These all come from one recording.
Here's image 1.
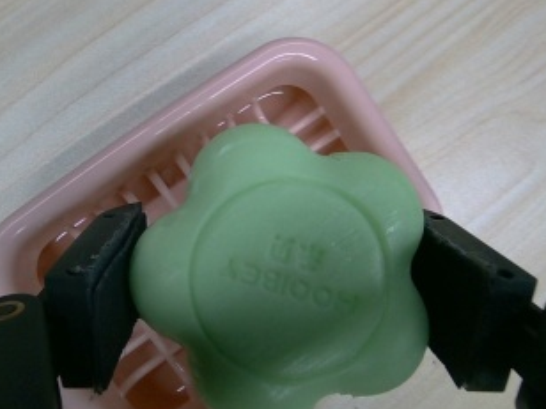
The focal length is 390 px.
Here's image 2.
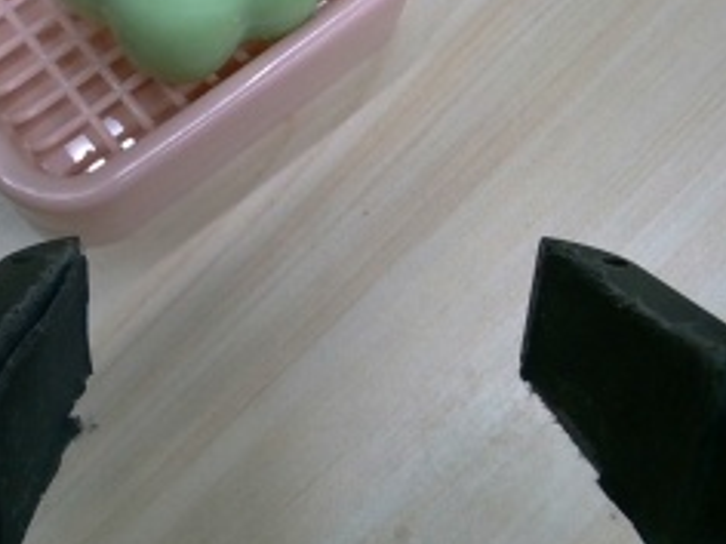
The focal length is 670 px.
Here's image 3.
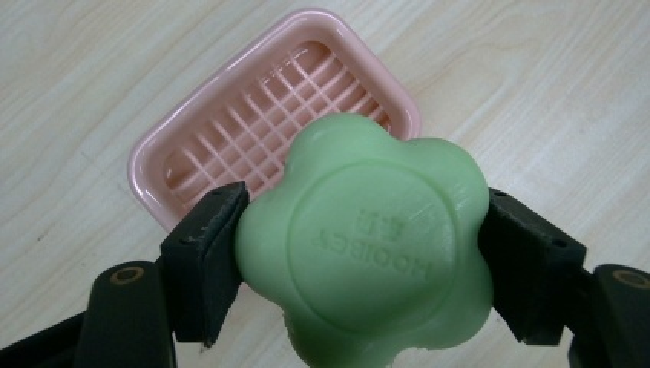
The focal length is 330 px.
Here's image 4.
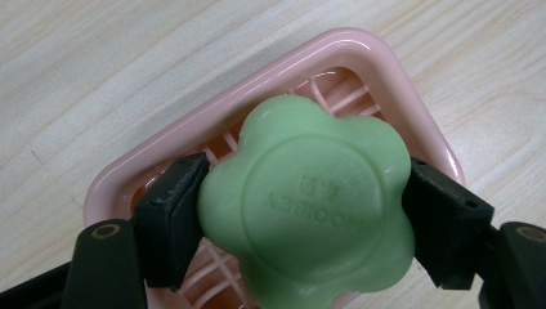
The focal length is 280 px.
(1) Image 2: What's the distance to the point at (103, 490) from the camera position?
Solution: Close to 15.7 centimeters.
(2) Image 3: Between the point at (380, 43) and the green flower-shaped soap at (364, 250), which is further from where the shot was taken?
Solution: The point at (380, 43) is farther.
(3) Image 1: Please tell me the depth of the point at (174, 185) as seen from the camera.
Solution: 12.8 centimeters.
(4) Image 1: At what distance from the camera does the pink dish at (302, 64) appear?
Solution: The depth is 11.5 centimeters.
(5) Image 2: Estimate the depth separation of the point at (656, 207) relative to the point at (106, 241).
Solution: Looks like 4.2 centimeters.
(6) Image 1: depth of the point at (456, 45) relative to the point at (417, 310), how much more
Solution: Something like 8.0 centimeters.
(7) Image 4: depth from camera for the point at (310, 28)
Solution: I'd estimate 13.0 centimeters.
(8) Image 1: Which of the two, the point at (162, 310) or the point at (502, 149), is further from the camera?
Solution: It's the point at (502, 149).
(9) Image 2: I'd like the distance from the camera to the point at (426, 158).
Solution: Somewhere near 18.8 centimeters.
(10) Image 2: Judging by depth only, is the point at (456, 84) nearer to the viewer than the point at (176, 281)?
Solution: Nope.
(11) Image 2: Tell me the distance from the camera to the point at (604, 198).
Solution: I'd say 19.9 centimeters.
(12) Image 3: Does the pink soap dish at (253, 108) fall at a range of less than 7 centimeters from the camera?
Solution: Nope.
